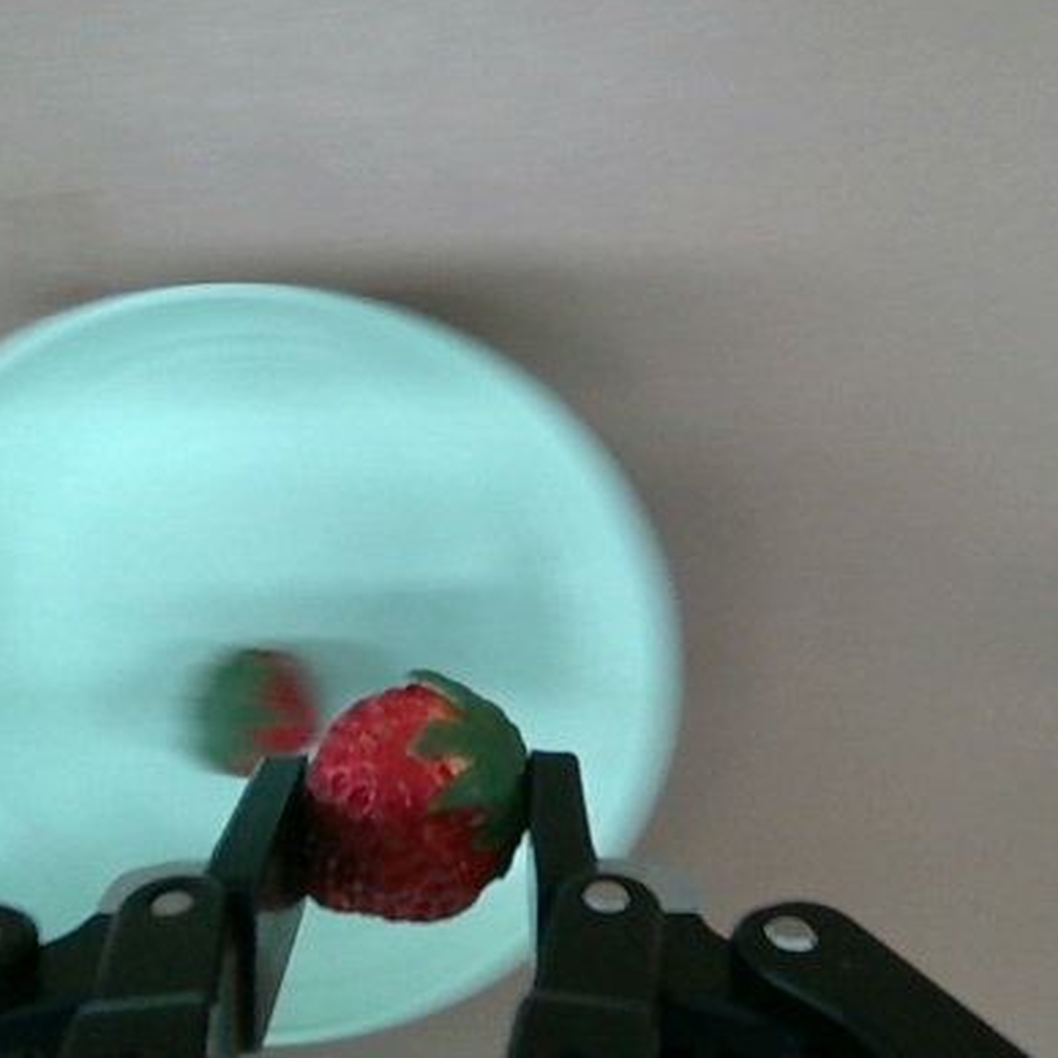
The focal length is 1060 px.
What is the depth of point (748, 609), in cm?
28.3
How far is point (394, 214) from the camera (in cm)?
25.3
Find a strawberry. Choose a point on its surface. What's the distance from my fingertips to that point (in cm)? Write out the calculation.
Where the fingertips would meet: at (414, 814), depth ≈ 16.4 cm
Strawberry: at (421, 764), depth ≈ 14.3 cm
Forward = object depth − fingertip depth = 14.3 − 16.4 = -2.1 cm
Right of the fingertips ≈ 0.2 cm
Down from the fingertips ≈ -1.5 cm
Distance = √(forward² + right² + down²) = √((-2.1)² + 0.2² + (-1.5)²) = 2.6 cm
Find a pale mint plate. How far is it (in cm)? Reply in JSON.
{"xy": [164, 478], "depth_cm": 25.5}
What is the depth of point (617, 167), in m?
0.255
